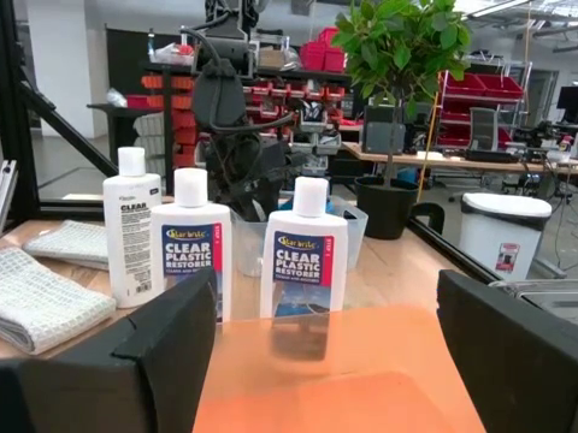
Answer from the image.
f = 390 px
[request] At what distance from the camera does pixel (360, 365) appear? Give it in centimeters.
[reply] 35.6 cm
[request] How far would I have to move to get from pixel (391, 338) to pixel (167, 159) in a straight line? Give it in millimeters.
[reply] 2631 mm
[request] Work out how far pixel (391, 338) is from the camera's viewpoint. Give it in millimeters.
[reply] 354 mm
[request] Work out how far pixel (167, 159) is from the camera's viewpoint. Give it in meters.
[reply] 2.753 m
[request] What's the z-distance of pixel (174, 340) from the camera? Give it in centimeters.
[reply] 7.4 cm
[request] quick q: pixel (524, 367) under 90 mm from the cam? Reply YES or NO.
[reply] YES
